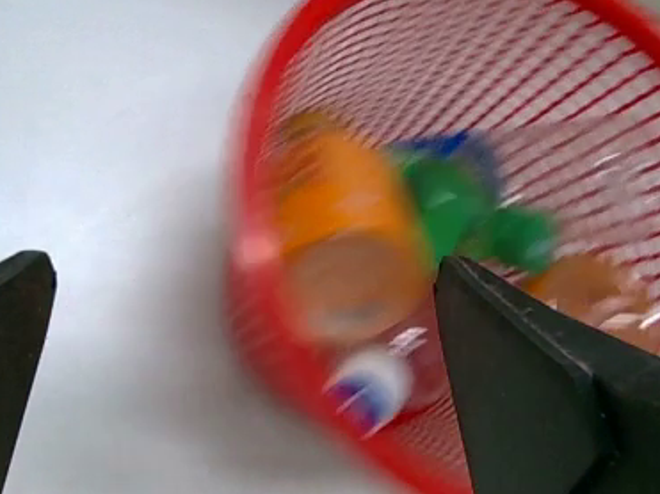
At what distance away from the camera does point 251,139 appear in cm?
25.0

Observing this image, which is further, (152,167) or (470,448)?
(152,167)

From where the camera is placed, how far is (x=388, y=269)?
313 millimetres

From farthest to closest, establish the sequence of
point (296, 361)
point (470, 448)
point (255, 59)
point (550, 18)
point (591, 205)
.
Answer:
point (255, 59) → point (591, 205) → point (550, 18) → point (296, 361) → point (470, 448)

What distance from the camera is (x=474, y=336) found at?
0.127 metres

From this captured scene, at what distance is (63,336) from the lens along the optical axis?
41.0cm

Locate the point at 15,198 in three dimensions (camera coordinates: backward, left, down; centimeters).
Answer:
(-41.8, 19.6, -3.0)

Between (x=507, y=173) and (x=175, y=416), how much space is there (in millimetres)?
247

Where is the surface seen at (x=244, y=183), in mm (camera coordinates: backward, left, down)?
(-247, 31, -23)

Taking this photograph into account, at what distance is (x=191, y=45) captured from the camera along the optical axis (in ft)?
1.582

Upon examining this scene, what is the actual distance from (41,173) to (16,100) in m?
0.052

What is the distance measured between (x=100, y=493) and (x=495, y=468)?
1.116 feet

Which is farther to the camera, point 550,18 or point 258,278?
point 550,18

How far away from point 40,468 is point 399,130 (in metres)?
0.286

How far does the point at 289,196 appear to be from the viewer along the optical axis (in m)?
0.295

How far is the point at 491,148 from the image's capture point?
425mm

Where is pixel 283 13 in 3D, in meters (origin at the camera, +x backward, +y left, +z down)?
(-0.516, 0.035, -0.177)

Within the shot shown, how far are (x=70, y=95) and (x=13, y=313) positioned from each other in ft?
1.170

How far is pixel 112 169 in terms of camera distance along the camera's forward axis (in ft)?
1.454

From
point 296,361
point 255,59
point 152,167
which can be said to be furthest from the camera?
point 255,59

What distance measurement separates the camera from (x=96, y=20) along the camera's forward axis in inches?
18.17

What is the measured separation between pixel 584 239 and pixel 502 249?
0.061 metres

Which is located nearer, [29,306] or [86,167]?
[29,306]
